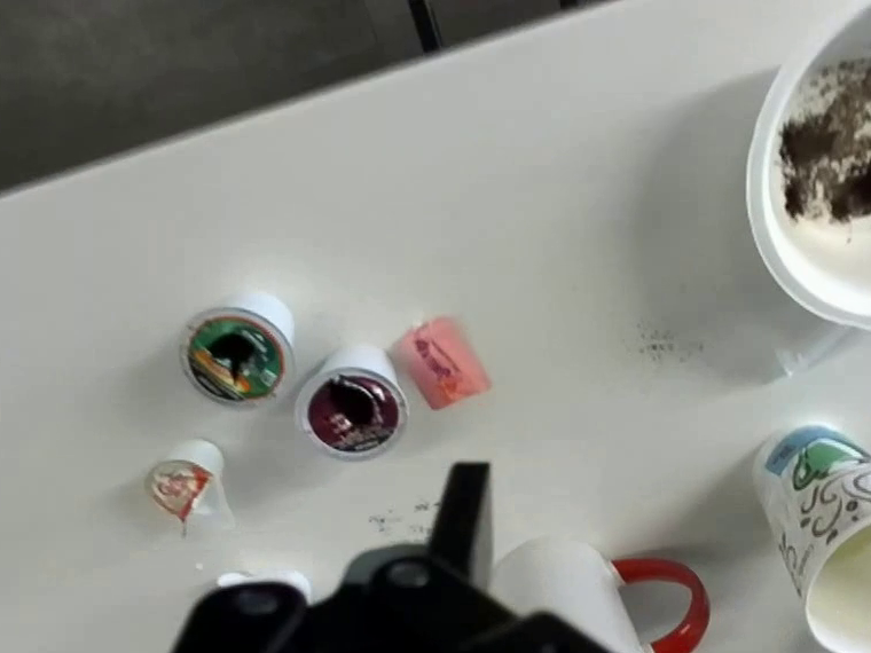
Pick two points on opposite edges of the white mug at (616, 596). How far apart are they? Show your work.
Real size ≈ 11.5 cm
Edge pixels: (516, 550), (701, 635)
Apparent size = √((701 - 516)² + (635 - 550)²) = 204 px
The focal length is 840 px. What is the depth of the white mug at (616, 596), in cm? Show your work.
Distance from the camera = focal length × real size / apparent size = 840 × 11.5 / 204 = 47.4 cm
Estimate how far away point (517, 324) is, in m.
0.424
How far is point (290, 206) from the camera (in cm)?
38.7
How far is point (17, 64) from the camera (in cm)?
107.0
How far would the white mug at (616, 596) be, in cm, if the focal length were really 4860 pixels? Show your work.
Distance from the camera = focal length × real size / apparent size = 4860 × 11.5 / 204 = 274.0 cm
